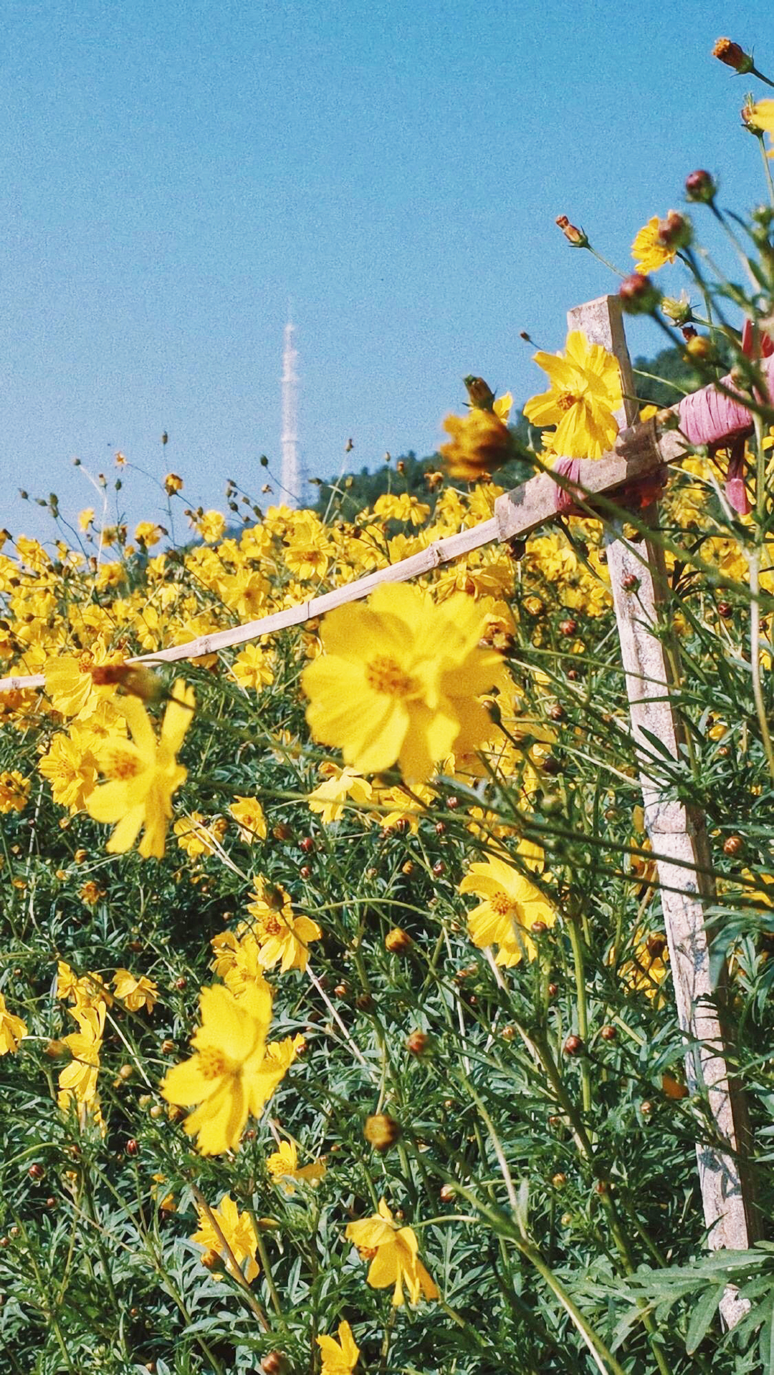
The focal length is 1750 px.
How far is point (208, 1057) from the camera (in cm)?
57.0
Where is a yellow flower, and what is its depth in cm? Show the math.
Pixel: (401, 681)
Edges: (327, 744), (475, 608)
Size in pixels = √((475 − 327)² + (744 − 608)²) = 201 px
Actual size ≈ 5.7 cm
Depth = focal length × actual size / size in pixels = 1750 × 5.7 / 201 = 49.6 cm
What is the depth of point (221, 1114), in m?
0.570
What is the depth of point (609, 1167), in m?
0.712
